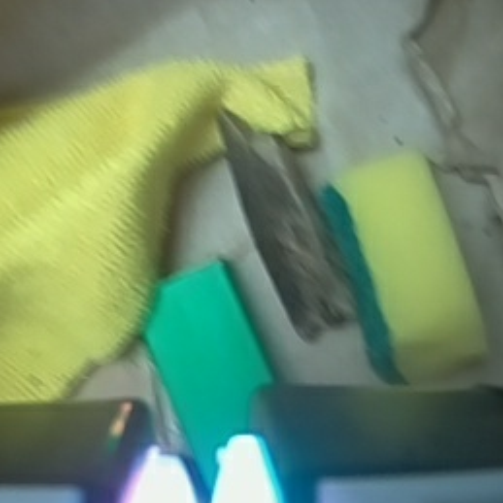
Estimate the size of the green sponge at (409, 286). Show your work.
Real span ≈ 5.4 cm
Edge pixels: (371, 163), (436, 371)
Span in pixels = √((436 − 371)² + (371 − 163)²) = 218 px
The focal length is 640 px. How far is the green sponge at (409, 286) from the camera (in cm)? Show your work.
Distance = focal length × real span / span in pixels = 640 × 5.4 / 218 = 15.9 cm
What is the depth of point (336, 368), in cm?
18.6
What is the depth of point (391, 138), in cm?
18.4
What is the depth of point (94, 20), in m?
0.197
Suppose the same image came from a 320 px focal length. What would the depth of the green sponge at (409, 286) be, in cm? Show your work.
Distance = focal length × real span / span in pixels = 320 × 5.4 / 218 = 7.9 cm
